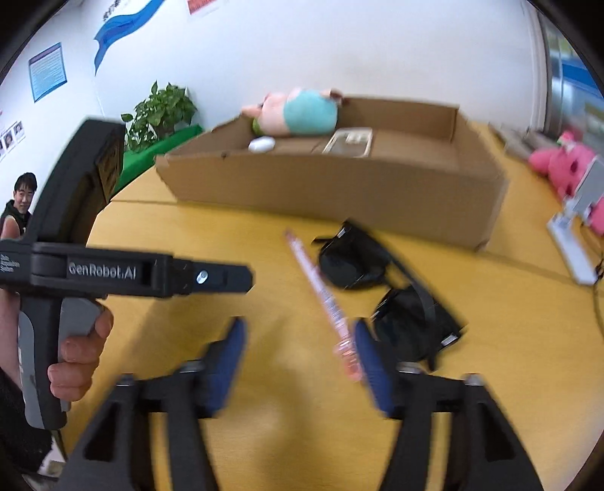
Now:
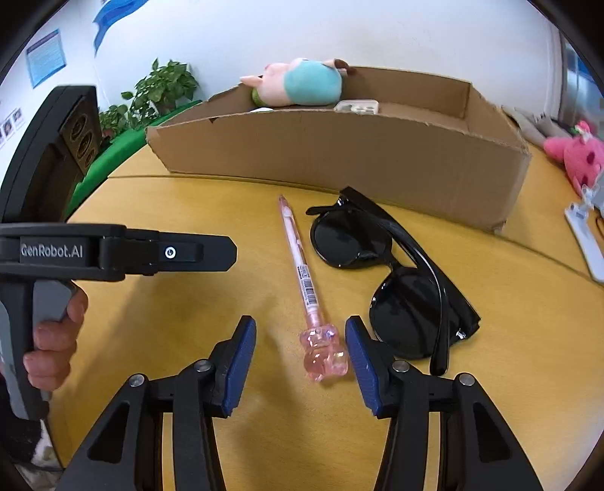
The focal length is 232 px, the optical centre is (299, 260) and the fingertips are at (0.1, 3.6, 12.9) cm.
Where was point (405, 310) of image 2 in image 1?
[401, 323]
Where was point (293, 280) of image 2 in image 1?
[301, 301]
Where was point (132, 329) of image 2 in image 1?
[152, 347]
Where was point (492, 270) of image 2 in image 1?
[477, 283]
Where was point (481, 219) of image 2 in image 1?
[465, 240]
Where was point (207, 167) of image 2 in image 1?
[215, 196]
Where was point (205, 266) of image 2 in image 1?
[228, 289]
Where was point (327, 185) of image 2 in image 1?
[328, 215]
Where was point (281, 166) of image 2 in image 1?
[286, 198]
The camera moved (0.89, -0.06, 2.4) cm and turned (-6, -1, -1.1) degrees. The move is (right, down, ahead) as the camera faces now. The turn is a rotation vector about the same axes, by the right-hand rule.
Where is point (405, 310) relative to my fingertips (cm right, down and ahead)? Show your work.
Match in image 1: (401, 323)
Lens distortion: too large to triangulate
Depth by eye ≈ 12.4 cm
Right of the camera ≈ 6.2 cm
Down from the camera ≈ 2.9 cm
Offset = (right, down, depth) − fingertips = (6.2, 2.9, 12.4) − (0.1, 3.6, 12.9) = (6.1, -0.7, -0.5) cm
Between the fingers? no
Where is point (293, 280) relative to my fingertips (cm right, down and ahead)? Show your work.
Match in image 1: (301, 301)
Lens distortion: too large to triangulate
Depth by eye ≈ 15.7 cm
Right of the camera = (x − centre x) × depth / focal length = (293 − 299) × 15.7 / 232 = -0.4 cm
Down from the camera = (y − centre y) × depth / focal length = (280 − 260) × 15.7 / 232 = 1.4 cm
Offset = (right, down, depth) − fingertips = (-0.4, 1.4, 15.7) − (0.1, 3.6, 12.9) = (-0.5, -2.2, 2.8) cm
Between the fingers? no
